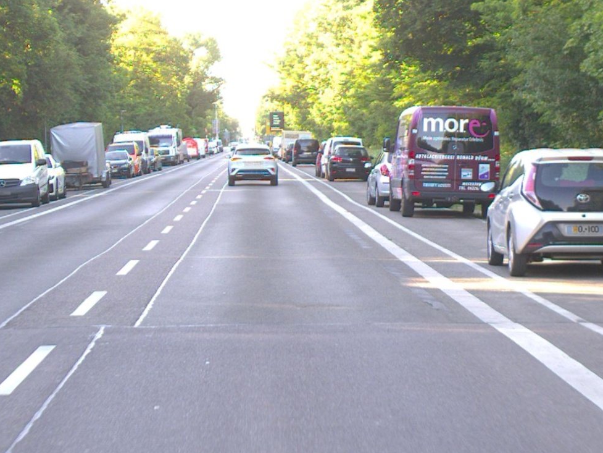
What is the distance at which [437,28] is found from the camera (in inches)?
3104

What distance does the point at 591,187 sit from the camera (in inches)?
949

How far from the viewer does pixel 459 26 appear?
78.0 meters

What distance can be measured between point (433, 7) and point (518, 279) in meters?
55.2

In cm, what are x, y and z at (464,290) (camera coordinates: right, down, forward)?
(166, 65, 2157)

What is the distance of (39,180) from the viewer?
57.8m

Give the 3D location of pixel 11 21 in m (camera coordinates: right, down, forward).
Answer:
(-10.67, -7.50, 77.57)

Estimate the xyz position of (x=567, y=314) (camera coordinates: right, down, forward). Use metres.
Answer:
(2.38, 0.78, 18.93)

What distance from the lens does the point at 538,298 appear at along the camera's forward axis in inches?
810

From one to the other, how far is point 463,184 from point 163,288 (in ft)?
72.1

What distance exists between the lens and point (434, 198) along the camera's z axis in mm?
44867

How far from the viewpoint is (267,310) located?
19.4m

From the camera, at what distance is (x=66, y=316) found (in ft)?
61.7

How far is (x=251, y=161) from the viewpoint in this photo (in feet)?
250
